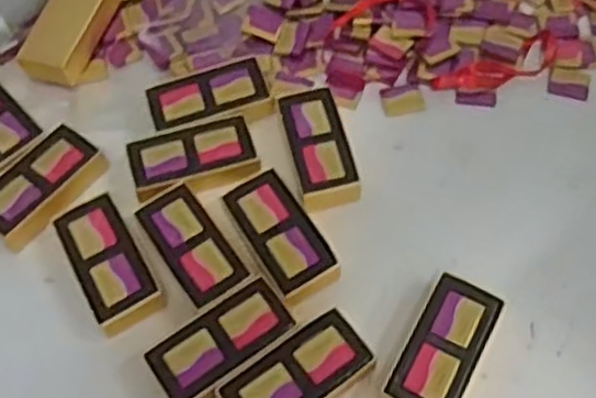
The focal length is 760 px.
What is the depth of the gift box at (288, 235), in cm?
65.4
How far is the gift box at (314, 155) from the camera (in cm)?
70.4
